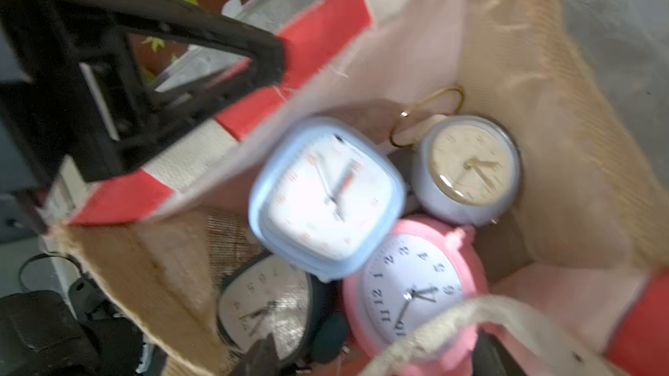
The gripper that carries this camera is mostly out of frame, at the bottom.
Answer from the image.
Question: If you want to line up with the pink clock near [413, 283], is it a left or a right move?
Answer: For the pink clock near [413, 283], it's right.

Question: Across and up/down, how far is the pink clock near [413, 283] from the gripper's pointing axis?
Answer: You'd move 3.4 cm to the right and 9.7 cm down.

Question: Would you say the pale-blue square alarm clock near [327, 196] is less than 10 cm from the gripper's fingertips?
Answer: no

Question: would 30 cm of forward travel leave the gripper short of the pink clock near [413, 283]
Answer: no

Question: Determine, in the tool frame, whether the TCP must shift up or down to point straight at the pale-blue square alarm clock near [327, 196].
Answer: Go down.

